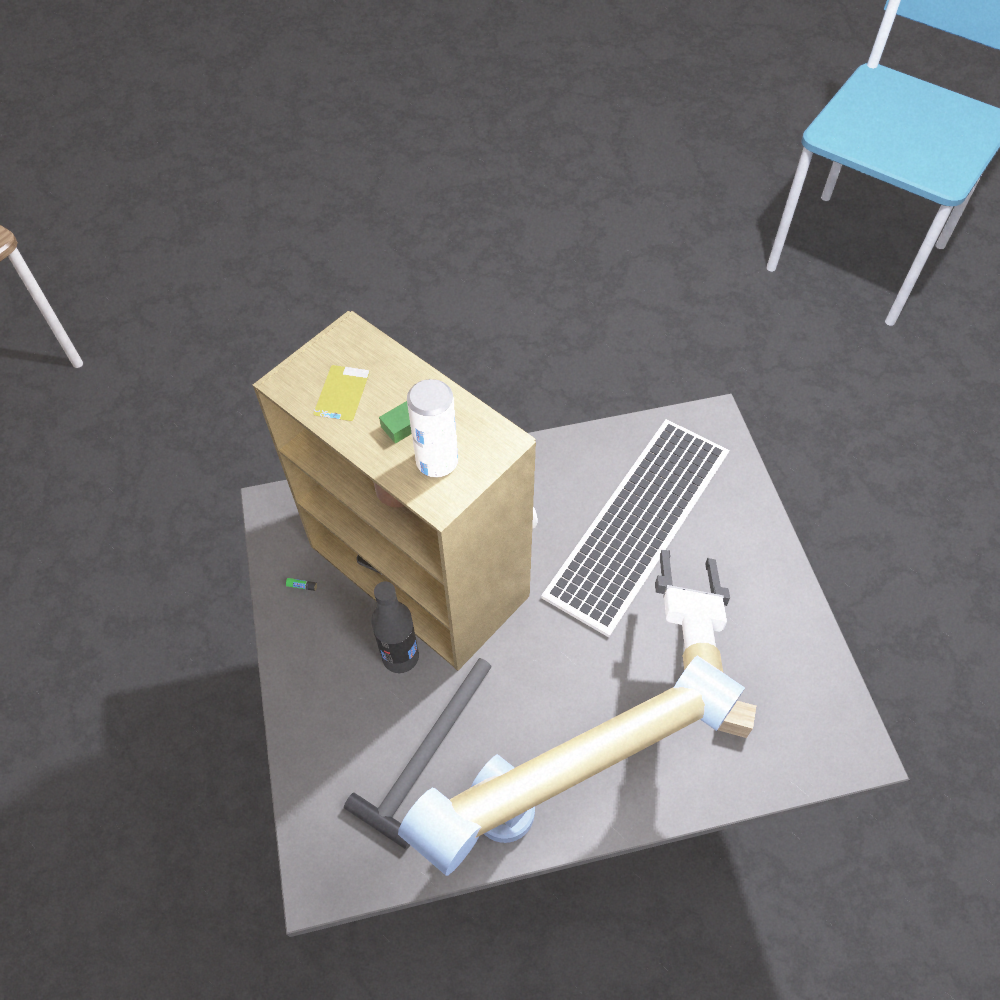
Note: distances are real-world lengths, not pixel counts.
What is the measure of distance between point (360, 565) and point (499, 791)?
1.963 ft

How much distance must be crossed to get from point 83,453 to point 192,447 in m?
0.287

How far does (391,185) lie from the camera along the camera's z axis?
3082 millimetres

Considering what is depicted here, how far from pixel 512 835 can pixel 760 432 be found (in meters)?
1.523

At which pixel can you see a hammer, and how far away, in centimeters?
(417,762), 141.5 centimeters

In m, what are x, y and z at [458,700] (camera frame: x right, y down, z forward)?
(-0.064, 0.309, 1.466)

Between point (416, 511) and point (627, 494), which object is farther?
point (627, 494)

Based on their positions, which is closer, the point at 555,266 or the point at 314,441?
the point at 314,441

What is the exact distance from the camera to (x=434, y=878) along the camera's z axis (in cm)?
135.2

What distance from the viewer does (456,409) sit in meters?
1.244

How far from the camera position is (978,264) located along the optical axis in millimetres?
2871

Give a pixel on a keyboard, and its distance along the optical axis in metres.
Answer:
(635, 528), 1.636 metres

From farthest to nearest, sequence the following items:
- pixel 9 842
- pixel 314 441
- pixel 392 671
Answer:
1. pixel 9 842
2. pixel 392 671
3. pixel 314 441

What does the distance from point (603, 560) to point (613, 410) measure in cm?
105.3

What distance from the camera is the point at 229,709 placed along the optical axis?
2.148m

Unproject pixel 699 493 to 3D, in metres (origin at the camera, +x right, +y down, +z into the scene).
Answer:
(0.351, -0.011, 1.676)

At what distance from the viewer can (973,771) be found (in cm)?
206.0

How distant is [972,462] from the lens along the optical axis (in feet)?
8.166

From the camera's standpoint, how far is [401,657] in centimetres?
146.6
